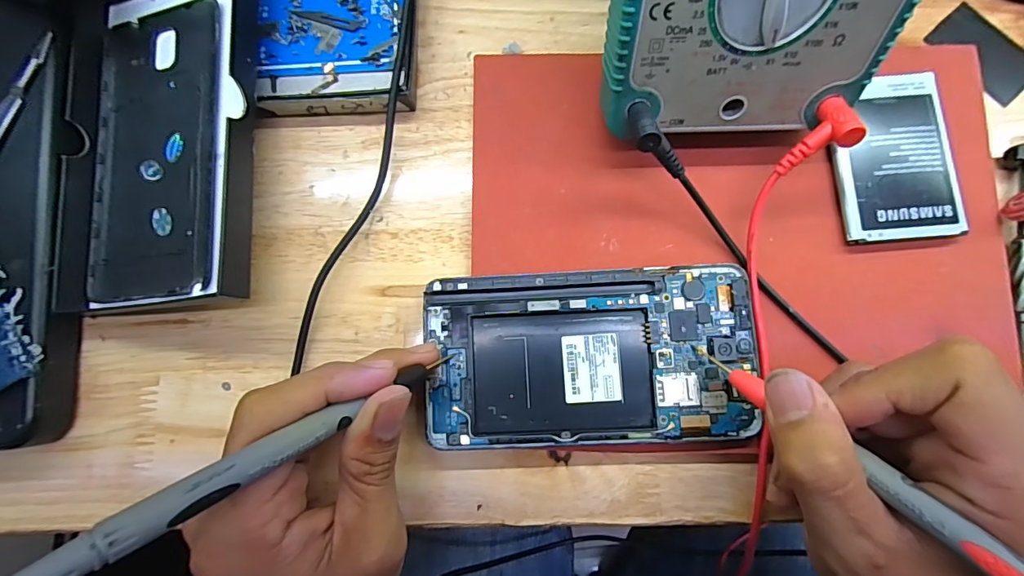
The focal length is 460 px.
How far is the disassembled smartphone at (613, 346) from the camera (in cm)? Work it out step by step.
Opposite edges: (426, 384), (759, 369)
Physical size parallel to the image plane ≈ 15.1 cm
Size in the image = √((759 − 426)² + (384 − 369)²) = 333 px
Distance from the camera = focal length × physical size / size in the image = 460 × 15.1 / 333 = 20.9 cm
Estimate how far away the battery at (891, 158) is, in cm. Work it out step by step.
Opposite edges: (880, 75), (909, 240)
Physical size parallel to the image plane ≈ 7.8 cm
Size in the image = √((909 − 880)² + (240 − 75)²) = 168 px
Distance from the camera = focal length × physical size / size in the image = 460 × 7.8 / 168 = 21.4 cm
